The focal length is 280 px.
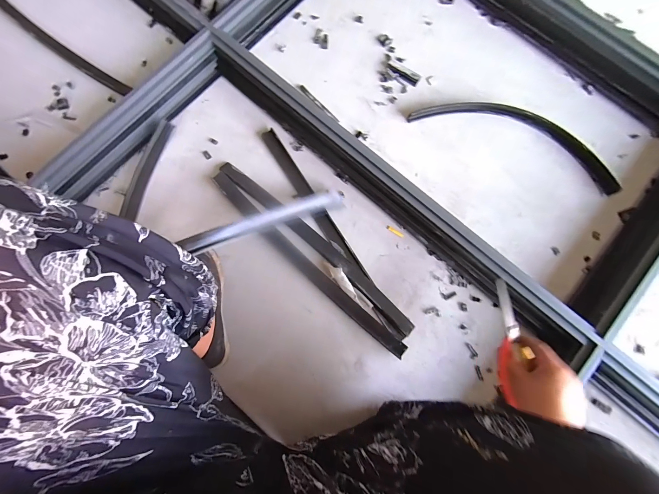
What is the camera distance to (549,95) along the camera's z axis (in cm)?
69.2

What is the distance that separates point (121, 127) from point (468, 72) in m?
0.81

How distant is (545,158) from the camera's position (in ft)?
2.15

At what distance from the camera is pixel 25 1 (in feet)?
2.33

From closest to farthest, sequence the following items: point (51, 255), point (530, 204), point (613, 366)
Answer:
point (51, 255) < point (613, 366) < point (530, 204)

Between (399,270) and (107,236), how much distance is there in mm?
509

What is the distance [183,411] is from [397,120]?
2.230 feet

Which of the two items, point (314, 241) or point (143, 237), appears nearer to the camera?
point (143, 237)

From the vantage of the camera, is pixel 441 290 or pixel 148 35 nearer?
pixel 441 290

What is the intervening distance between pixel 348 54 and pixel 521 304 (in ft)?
2.26

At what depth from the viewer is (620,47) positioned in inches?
26.60

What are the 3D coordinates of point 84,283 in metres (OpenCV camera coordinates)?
(-0.161, 0.024, 0.182)

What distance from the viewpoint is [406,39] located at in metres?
0.69

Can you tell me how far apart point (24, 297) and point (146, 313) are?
76 millimetres

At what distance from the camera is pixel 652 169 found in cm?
65.1

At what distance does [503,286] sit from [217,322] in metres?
0.53

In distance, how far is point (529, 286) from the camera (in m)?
0.51

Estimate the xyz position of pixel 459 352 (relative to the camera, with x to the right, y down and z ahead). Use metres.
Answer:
(0.270, 0.218, 0.574)

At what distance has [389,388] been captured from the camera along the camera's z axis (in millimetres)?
560

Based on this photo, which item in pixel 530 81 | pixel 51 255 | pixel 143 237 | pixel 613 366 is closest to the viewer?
pixel 51 255

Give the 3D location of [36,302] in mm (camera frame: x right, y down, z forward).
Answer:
(-170, 32, 161)

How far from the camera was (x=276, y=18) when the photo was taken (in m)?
0.70

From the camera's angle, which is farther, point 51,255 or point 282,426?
point 282,426
